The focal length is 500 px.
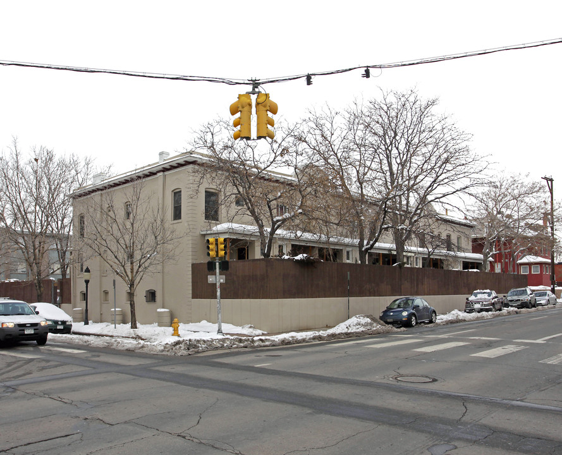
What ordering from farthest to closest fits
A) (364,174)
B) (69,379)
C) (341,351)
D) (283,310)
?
(364,174), (283,310), (341,351), (69,379)

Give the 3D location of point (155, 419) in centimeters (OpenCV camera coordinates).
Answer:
(-179, 274, 721)

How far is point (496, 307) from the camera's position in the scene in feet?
119

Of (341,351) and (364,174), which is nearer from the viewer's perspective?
(341,351)

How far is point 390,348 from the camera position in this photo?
15.4m

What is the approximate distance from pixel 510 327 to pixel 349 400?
16894 mm

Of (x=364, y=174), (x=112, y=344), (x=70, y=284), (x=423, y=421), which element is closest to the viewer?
(x=423, y=421)

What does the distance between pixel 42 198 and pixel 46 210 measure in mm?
870

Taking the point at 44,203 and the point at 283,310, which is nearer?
the point at 283,310

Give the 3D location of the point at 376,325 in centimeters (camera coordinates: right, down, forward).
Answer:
(440, 450, 2325)

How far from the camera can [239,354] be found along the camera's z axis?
15.2 metres

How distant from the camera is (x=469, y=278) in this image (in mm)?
40438

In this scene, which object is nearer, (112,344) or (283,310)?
(112,344)

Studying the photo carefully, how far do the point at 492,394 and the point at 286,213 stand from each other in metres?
15.7

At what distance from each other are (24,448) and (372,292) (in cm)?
2375

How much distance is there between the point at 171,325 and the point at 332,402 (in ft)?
66.5

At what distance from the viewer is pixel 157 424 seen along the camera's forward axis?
6.90 m

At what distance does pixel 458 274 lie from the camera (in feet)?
128

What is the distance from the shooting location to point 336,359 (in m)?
13.4

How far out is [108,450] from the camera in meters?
5.85

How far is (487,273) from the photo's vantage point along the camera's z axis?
1756 inches

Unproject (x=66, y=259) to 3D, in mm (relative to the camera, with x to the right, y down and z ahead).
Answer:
(-16786, 2501, 39500)

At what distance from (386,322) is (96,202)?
59.1ft
